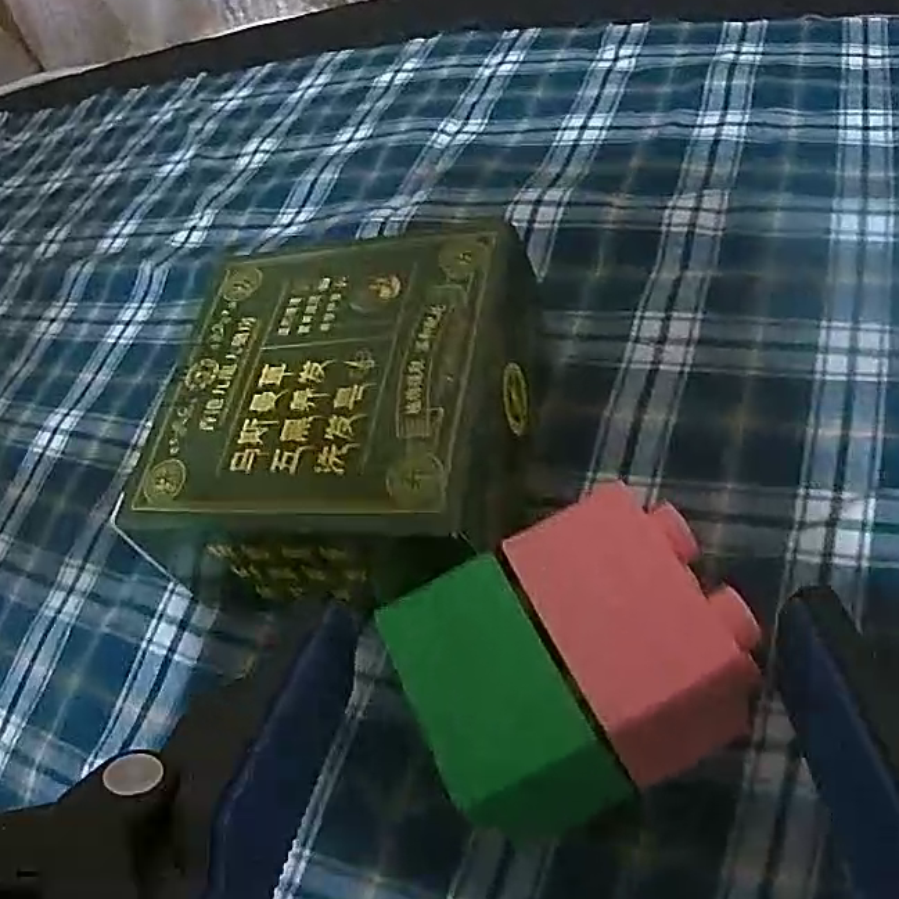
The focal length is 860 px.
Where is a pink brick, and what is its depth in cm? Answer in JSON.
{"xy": [661, 665], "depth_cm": 9.9}
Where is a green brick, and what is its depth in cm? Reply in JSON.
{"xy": [522, 759], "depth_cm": 9.5}
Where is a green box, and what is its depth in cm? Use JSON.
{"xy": [345, 414], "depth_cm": 13.6}
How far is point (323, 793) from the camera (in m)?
0.126
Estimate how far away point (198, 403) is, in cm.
14.5
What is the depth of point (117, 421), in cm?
19.6
